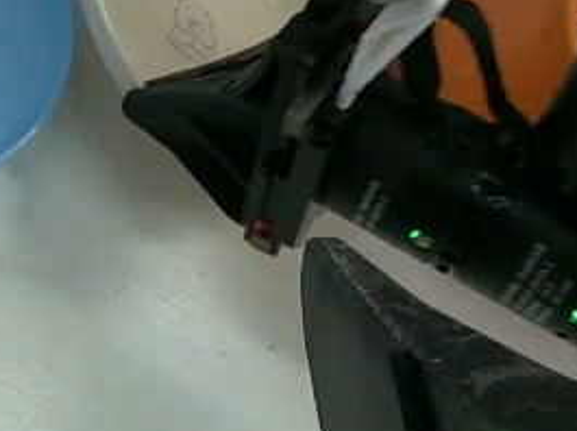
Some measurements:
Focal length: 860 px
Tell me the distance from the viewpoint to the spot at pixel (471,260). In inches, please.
~11.9 in.
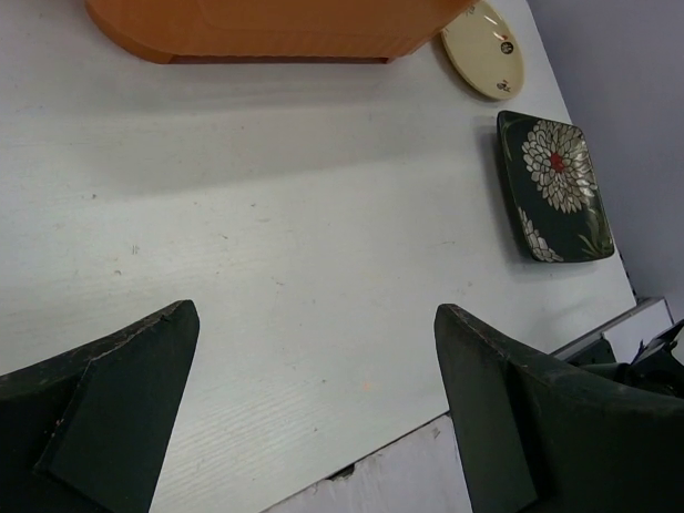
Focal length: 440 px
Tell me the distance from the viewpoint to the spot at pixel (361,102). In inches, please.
~17.6 in.
